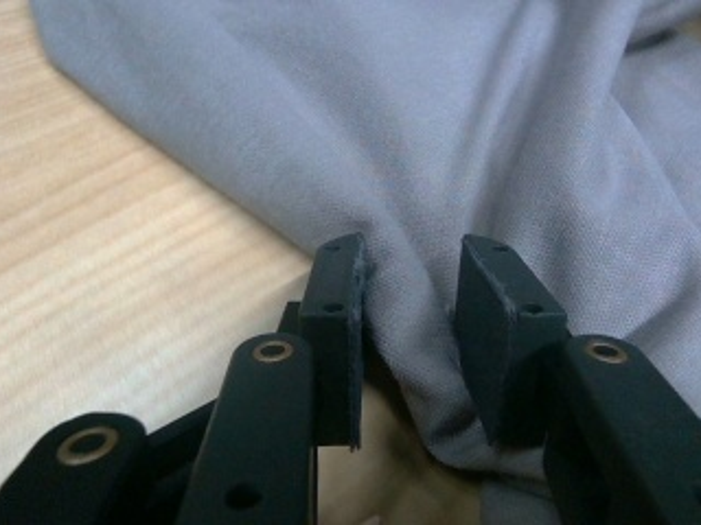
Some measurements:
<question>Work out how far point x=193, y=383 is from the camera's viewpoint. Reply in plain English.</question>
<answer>Looking through the camera, point x=193, y=383 is about 105 mm away.</answer>
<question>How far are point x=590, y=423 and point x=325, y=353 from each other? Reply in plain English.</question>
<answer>Measured in 3D, the distance from point x=590, y=423 to point x=325, y=353 is 39 mm.</answer>
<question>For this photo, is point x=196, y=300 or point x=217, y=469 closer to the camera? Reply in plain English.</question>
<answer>When point x=196, y=300 and point x=217, y=469 are compared by distance to the camera, the closer is point x=217, y=469.</answer>
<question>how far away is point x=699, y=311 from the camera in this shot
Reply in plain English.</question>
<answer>From where the picture was taken, point x=699, y=311 is about 98 mm away.</answer>
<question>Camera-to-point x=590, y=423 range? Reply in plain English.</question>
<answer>The range from the camera to point x=590, y=423 is 60 mm.</answer>
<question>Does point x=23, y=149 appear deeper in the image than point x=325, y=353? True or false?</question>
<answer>True</answer>
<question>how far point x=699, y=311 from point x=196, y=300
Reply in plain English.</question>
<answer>In the real scene, point x=699, y=311 and point x=196, y=300 are separated by 112 mm, point to point.</answer>
